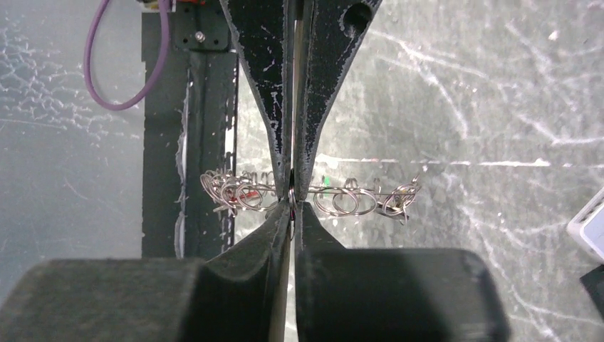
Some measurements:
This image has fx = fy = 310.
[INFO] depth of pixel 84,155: 40.3 cm.
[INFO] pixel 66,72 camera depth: 40.2 cm.
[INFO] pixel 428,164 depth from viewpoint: 41.9 cm.
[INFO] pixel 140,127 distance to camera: 40.5 cm.
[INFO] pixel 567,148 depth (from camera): 42.5 cm.
